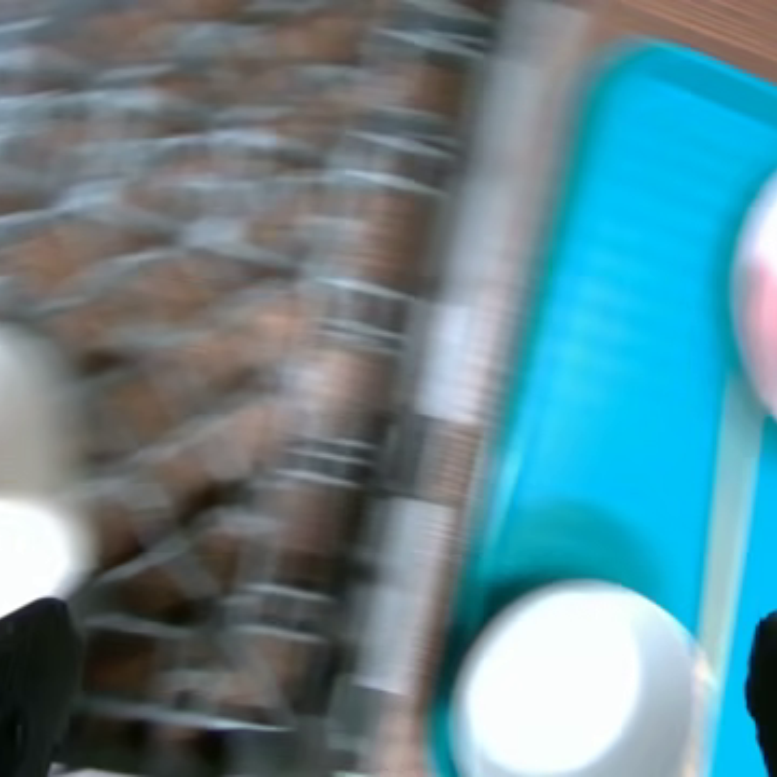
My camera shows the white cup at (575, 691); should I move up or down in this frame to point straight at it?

Down

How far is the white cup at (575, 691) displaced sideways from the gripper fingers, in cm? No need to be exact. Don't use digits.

Right by eight centimetres

